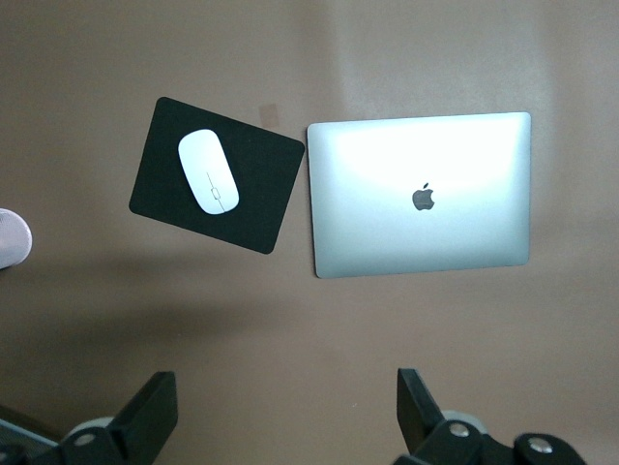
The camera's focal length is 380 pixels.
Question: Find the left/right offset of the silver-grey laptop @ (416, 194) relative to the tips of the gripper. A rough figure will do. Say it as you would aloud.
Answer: one hundred fifty-two millimetres to the right

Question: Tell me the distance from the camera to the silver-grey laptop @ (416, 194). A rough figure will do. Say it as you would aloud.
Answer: five hundred thirteen millimetres

